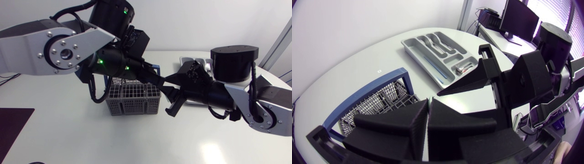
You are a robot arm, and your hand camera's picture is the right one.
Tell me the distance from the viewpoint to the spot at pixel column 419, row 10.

about 69.7 cm

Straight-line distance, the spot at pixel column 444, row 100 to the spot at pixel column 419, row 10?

about 69.2 cm

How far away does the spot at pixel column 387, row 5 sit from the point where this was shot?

about 49.0 cm

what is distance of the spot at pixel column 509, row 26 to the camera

about 83.3 cm

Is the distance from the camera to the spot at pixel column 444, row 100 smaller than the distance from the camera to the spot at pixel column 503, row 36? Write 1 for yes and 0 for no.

1

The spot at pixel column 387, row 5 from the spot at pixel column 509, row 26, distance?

about 119.5 cm

